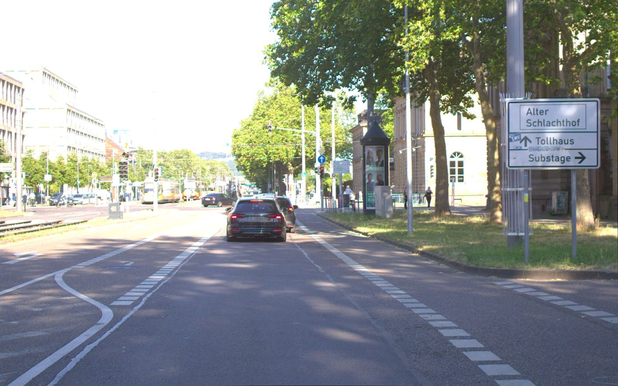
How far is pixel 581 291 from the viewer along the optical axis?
1527 centimetres

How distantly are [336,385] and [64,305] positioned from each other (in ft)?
21.2

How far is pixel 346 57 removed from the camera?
145ft

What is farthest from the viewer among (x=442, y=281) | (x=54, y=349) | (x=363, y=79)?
(x=363, y=79)

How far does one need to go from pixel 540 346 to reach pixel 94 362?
3.90 m

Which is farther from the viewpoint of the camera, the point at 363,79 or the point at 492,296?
the point at 363,79

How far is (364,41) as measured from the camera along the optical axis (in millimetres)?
47201

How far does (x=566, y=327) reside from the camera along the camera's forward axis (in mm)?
11176

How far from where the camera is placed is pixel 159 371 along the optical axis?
341 inches

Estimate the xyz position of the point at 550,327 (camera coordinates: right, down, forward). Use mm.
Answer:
(2479, 1404, 11242)

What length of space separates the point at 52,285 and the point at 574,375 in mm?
10435

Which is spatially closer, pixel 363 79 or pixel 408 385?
pixel 408 385

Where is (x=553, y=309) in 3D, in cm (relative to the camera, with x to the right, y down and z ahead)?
(294, 143, 1317)

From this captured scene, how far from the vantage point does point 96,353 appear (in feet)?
30.8

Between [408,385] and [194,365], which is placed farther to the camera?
[194,365]

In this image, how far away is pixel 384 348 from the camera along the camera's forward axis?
985 cm

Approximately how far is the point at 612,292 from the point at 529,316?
301 cm

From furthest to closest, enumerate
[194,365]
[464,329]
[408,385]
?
[464,329], [194,365], [408,385]

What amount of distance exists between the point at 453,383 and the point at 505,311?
193 inches

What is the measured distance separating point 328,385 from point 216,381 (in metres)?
0.86

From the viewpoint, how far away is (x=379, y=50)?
146ft

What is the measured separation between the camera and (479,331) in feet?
36.1

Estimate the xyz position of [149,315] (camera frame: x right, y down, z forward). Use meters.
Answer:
(-1.80, 1.43, 12.61)
